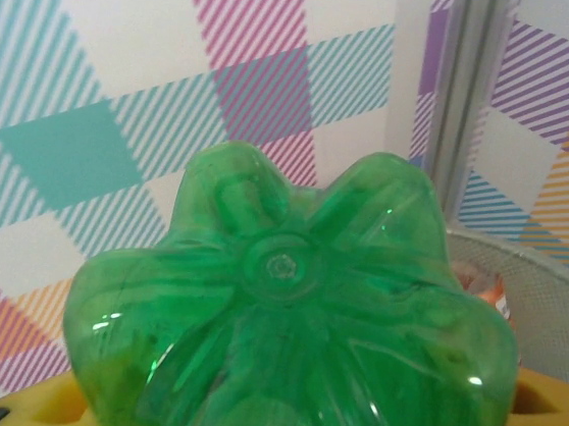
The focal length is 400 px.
What is the distance between the camera and the green bottle located at (281,295) in centimetres? Round it. Return JSON.

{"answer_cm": 6}

How do the spot at pixel (85,22) and the spot at pixel (334,418) compare, which is closer to the camera? Return JSON.

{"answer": "spot at pixel (334,418)"}

What's the depth to the spot at pixel (415,37) in centimetres? Round it. Return JSON.

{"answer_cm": 39}

How far is the spot at pixel (400,111) to the green bottle located at (281,295) in centimetres? Round it. Return JSON.

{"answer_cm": 42}

What's the camera depth reading for the spot at pixel (400,111) in centimetres? Round it. Return JSON.

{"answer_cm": 44}

Determine whether the spot at pixel (378,130) is located at a distance greater than 100 centimetres from the camera. Return JSON.

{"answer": false}

